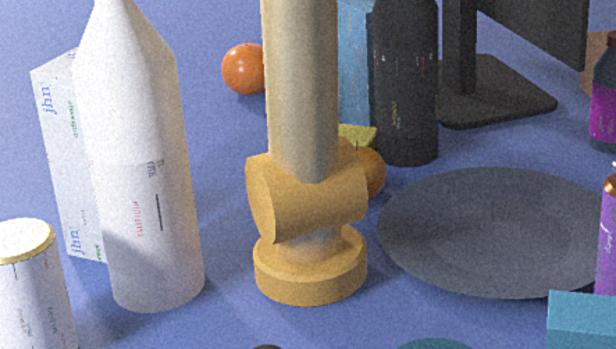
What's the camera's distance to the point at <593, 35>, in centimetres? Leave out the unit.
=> 118.9
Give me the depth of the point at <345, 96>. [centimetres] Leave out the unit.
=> 115.1
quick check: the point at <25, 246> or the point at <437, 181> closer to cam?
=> point at <25, 246>
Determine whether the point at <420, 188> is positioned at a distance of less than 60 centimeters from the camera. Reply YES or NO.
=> NO
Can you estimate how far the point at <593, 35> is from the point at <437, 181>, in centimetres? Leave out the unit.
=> 36.7
